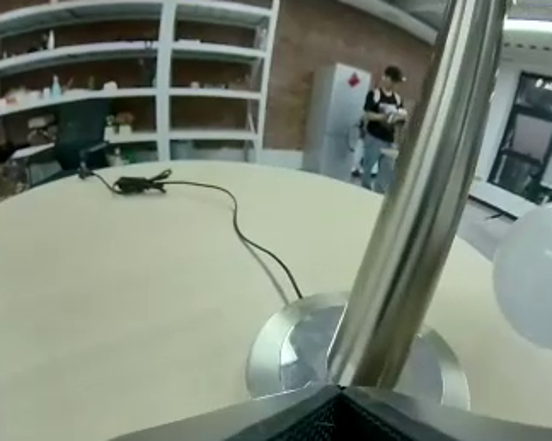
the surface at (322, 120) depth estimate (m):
3.05
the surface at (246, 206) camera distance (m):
0.42
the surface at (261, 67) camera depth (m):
2.83
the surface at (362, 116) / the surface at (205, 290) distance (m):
2.99
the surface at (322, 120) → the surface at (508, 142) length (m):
3.33
